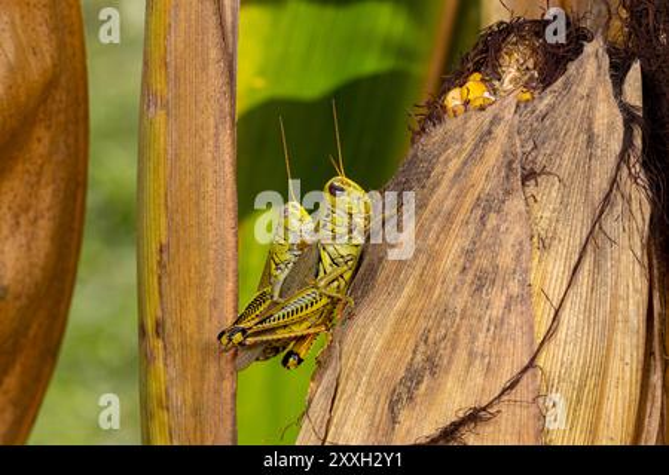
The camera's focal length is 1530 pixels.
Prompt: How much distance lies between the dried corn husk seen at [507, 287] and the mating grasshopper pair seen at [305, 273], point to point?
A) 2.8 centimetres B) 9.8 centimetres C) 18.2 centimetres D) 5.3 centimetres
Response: D

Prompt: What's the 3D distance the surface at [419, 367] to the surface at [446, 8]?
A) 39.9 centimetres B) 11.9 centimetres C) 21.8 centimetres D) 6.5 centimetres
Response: B

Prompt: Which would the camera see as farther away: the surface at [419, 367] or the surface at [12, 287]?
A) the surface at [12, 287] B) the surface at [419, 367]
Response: A

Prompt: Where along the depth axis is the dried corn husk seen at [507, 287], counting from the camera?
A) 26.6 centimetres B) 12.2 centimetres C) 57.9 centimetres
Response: A

